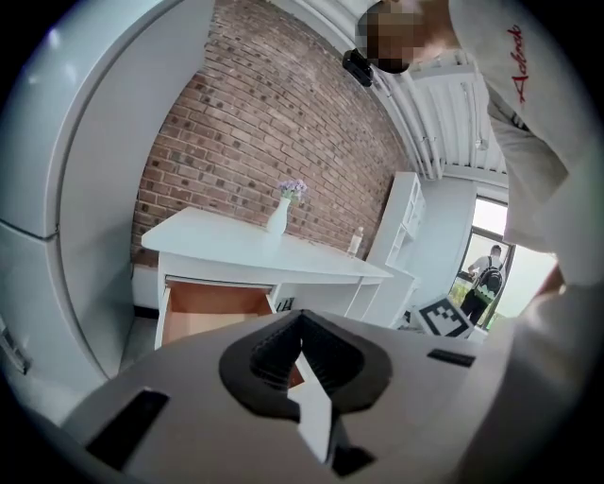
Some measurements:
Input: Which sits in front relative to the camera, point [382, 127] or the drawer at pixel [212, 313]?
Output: The drawer at pixel [212, 313], by the look of it.
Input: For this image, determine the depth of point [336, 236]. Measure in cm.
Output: Approximately 133.8 cm.
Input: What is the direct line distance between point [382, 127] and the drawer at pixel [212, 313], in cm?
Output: About 216.6 cm, straight-line.
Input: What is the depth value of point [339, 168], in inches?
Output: 43.6 in, roughly.
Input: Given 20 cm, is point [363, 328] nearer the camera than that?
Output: Yep.
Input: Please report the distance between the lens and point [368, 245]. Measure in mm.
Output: The camera is 1745 mm from point [368, 245].
